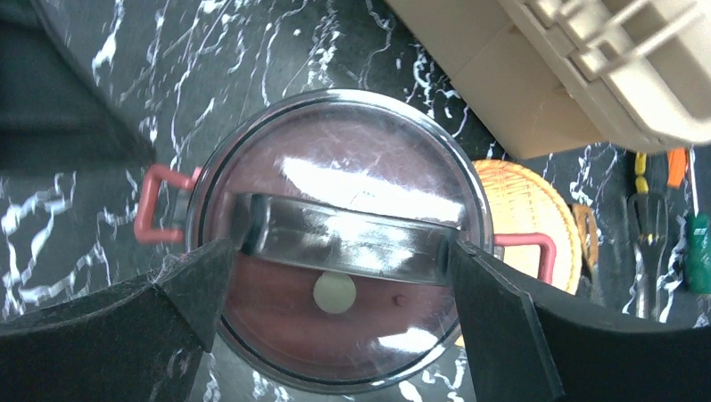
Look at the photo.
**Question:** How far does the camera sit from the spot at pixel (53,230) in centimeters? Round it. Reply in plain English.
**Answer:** That's 33 centimetres.

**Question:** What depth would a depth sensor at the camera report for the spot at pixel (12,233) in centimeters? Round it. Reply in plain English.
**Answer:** The spot at pixel (12,233) sits about 32 centimetres away.

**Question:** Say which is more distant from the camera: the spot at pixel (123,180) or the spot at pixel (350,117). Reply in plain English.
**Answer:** The spot at pixel (123,180) is further away.

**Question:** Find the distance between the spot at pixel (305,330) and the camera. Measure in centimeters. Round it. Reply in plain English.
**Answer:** About 19 centimetres.

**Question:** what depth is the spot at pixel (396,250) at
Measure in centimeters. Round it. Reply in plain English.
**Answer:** Depth: 14 centimetres.

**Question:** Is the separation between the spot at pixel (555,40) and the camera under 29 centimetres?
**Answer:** yes

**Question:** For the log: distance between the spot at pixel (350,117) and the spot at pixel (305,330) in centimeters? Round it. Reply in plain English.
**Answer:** I'd say 11 centimetres.

